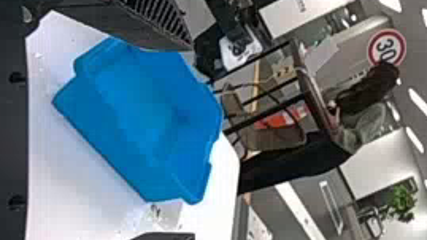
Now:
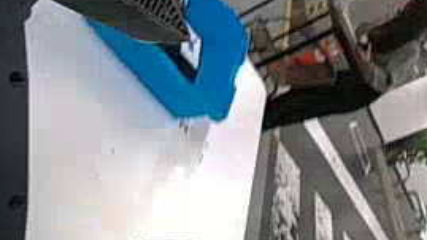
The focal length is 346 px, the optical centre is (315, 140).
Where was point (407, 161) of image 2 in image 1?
[378, 217]
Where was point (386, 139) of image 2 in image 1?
[356, 195]
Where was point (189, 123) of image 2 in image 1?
[161, 205]
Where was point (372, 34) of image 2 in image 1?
[339, 98]
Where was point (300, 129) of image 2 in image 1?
[271, 192]
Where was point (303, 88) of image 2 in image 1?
[274, 150]
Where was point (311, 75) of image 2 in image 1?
[281, 138]
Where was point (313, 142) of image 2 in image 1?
[284, 204]
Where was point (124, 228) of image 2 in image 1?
out of view
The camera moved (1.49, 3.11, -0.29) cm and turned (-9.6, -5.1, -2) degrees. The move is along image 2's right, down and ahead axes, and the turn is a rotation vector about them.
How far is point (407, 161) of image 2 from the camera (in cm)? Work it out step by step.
Same point in image 1: (378, 217)
Lens distortion: small
With the camera's turn undone = (378, 217) rotated by (9.6, 5.1, 2) degrees = (407, 161)
Shift in x = 407 - 407 = 0 px, too small to triangulate
Depth by eye ≈ 778.4 cm
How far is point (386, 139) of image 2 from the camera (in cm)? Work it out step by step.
Same point in image 1: (356, 195)
Lens distortion: small
With the camera's turn undone = (356, 195) rotated by (9.6, 5.1, 2) degrees = (386, 139)
Shift in x = 386 - 386 = 0 px, too small to triangulate
Depth by eye ≈ 778.5 cm
